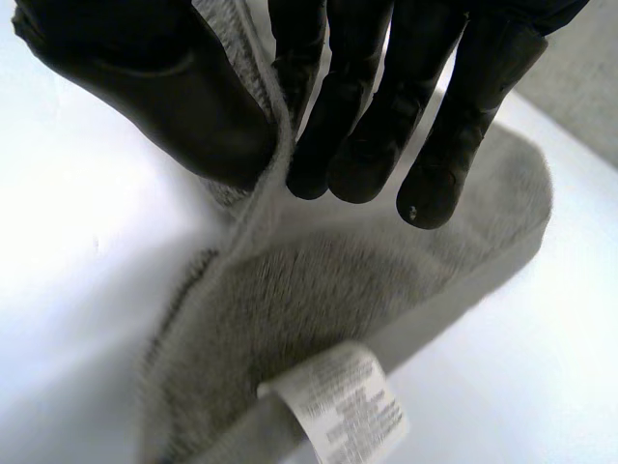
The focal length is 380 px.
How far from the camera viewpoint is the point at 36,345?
121 millimetres

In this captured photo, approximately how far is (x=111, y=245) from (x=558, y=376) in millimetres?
236

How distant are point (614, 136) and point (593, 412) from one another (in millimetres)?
495

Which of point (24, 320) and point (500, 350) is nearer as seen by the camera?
point (24, 320)

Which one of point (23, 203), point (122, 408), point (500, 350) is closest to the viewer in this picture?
point (122, 408)

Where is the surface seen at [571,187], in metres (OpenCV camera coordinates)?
(0.295, -0.046, 0.419)

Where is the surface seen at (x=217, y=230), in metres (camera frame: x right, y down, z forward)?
(-0.040, 0.001, 0.173)

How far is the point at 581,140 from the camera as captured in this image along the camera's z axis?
558 mm

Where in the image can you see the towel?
[289,319]

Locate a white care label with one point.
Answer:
(342,406)

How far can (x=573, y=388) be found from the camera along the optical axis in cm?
20.6

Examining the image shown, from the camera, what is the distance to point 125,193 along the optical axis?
167 mm

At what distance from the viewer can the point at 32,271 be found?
134mm

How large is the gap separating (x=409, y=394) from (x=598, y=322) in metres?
0.178

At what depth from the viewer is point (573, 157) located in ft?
1.656

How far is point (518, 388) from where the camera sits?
191 mm

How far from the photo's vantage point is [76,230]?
15.0 centimetres

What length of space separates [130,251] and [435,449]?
146 mm

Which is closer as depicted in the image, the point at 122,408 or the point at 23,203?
the point at 122,408
